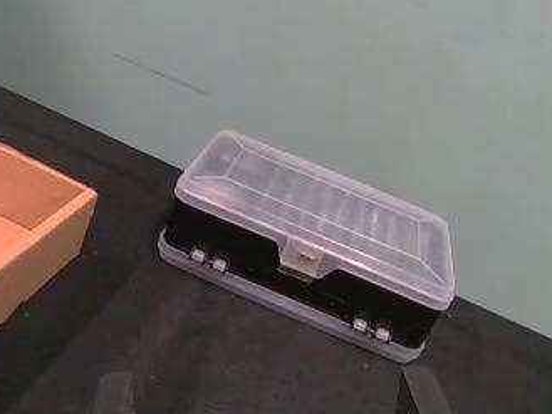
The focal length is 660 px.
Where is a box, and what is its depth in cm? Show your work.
Location: (331, 252)
Edges: (176, 188), (451, 302)
Apparent size = √((451 − 176)² + (302 − 188)²) = 298 px
Real size ≈ 15.2 cm
Distance = focal length × real size / apparent size = 660 × 15.2 / 298 = 33.7 cm
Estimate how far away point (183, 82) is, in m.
0.729
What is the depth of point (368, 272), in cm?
34.0
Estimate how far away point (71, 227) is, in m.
0.321
